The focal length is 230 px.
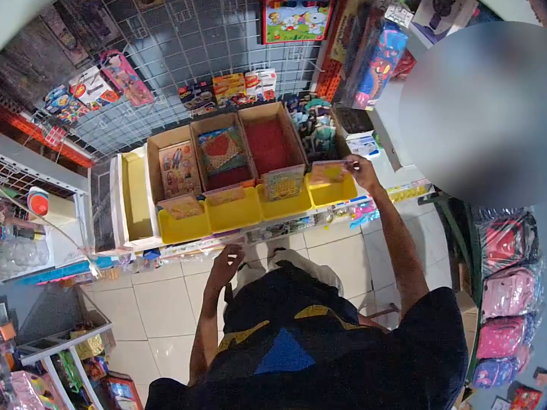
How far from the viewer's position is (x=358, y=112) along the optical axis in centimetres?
82.1

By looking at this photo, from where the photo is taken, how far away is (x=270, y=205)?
0.74 metres

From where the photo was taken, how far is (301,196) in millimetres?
761

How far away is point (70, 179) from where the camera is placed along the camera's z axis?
59.0 centimetres

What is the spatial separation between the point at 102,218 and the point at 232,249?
46.8 centimetres

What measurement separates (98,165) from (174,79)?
45.5 cm

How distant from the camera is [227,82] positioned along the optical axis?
0.59 m

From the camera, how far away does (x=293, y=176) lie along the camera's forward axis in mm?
679

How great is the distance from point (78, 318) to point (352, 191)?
1899mm

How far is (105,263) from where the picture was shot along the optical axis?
0.74m

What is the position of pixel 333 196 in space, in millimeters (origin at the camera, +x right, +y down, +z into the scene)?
(221, -32, 840)

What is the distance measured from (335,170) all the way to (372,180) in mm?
143

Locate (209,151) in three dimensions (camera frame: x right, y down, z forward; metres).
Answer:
(-0.216, -0.185, 0.762)

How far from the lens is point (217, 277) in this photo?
533mm

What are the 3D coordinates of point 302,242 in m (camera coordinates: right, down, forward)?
(0.186, 0.233, 1.449)

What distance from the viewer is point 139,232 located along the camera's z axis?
70.9 cm

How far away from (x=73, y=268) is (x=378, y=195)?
1207 mm

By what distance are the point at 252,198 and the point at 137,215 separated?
1.351 ft
